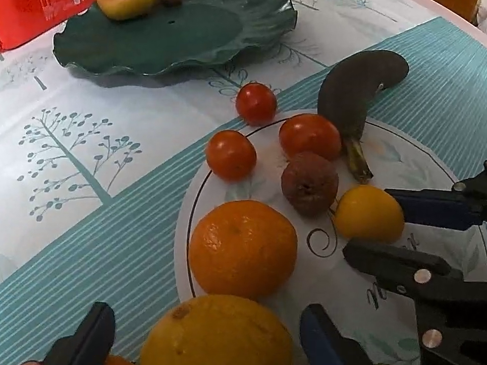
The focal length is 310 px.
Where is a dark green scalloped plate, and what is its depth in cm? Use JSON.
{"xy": [226, 17], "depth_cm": 27.1}
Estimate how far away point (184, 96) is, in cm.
21.5
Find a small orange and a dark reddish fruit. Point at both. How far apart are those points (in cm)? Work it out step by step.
Small orange: pixel (243, 247), depth ≈ 11.7 cm
Dark reddish fruit: pixel (310, 181), depth ≈ 14.3 cm
Gap across the image ≈ 4.7 cm
Depth gap = 14.3 - 11.7 = 2.6 cm
Total distance = sqrt(gap across the image^2 + depth gap^2) = sqrt(4.7^2 + 2.6^2) = 5.4 cm
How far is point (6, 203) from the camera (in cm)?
18.3
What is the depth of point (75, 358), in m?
0.081
